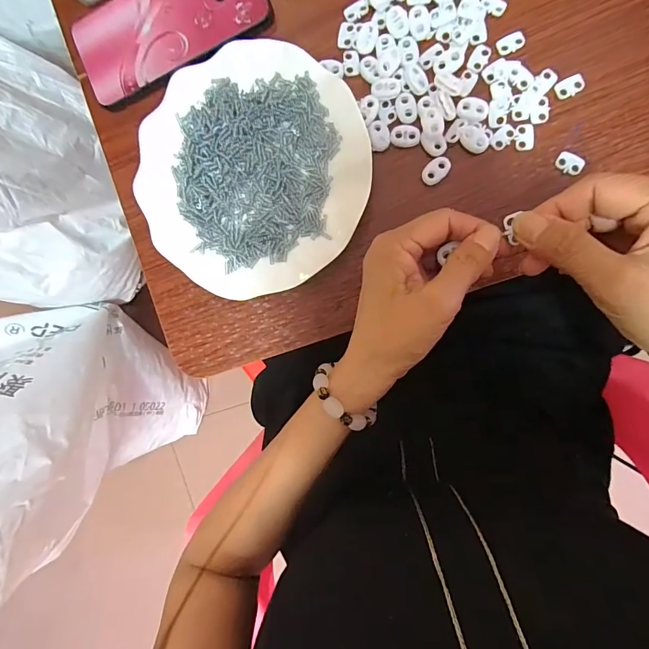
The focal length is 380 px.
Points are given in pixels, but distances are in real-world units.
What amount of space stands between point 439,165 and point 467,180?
0.02m

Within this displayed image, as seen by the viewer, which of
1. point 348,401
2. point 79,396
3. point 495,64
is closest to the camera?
point 348,401

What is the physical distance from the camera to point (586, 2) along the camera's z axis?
27.4 centimetres

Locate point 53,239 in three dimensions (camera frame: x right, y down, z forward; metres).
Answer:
(-0.416, -0.131, 0.588)

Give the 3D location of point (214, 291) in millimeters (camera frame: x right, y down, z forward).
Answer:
(-88, -27, 308)

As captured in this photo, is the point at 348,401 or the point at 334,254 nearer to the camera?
the point at 348,401

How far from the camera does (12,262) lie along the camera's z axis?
0.60 m

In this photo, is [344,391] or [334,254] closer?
[344,391]

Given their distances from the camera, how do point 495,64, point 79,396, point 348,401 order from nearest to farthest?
point 348,401 → point 495,64 → point 79,396

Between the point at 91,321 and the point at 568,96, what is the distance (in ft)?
2.31

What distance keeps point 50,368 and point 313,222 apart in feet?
1.60

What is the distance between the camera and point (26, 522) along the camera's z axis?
16.51 inches

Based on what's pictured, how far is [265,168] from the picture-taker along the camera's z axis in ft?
1.01

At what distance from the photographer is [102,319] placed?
678 mm

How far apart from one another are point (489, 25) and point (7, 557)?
64.3cm

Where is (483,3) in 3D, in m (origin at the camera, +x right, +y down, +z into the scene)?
(0.117, -0.235, 0.280)

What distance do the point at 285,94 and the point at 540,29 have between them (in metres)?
0.19

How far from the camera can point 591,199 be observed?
0.20m

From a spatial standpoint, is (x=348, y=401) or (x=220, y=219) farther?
(x=220, y=219)

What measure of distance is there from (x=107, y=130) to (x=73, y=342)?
1.263 feet

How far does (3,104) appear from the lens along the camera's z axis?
1.596ft

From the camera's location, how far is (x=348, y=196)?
293 millimetres

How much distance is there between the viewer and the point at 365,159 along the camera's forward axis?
28.5cm
